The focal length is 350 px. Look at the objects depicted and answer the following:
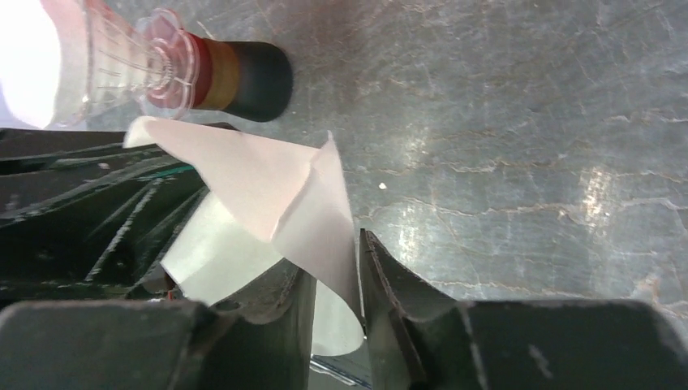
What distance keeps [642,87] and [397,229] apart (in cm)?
22.0

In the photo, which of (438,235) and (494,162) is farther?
(438,235)

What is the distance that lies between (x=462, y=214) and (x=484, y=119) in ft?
0.28

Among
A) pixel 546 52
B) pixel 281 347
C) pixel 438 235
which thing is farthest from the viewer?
pixel 438 235

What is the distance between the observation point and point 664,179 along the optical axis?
0.792 feet

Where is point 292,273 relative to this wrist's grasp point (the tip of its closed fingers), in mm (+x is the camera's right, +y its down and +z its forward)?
(-12, 4, -53)

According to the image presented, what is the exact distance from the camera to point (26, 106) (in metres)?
0.23

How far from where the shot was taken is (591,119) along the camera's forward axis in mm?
258

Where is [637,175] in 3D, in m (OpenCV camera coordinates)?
(0.212, -0.015, 0.249)

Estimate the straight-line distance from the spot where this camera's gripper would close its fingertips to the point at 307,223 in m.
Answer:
0.03

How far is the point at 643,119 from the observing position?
24.3 cm

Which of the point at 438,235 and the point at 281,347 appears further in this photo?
the point at 438,235

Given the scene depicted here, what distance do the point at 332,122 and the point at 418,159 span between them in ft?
0.34

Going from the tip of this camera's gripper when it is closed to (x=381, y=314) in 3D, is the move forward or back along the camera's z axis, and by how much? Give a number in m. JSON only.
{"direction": "back", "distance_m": 0.069}

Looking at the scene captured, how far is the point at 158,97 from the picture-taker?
0.31 m

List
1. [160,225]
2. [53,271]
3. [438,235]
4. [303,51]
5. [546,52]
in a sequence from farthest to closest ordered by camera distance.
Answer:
[303,51] → [438,235] → [546,52] → [160,225] → [53,271]

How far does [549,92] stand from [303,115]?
24.1 centimetres

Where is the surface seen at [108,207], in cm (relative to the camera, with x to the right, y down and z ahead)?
(-8.6, 0.4, 12.7)

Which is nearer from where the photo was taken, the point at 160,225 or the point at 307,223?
the point at 307,223

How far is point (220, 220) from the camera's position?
5.99 inches

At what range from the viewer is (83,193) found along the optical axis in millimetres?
113

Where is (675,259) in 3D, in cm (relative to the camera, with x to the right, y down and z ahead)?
(23.5, 4.5, 24.4)

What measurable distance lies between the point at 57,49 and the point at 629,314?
0.27m

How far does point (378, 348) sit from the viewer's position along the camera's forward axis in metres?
0.09

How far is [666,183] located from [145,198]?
0.32 metres

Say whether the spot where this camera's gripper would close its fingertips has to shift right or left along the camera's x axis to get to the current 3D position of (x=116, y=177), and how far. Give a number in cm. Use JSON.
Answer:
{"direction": "left", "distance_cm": 7.6}

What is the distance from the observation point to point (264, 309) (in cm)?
7.0
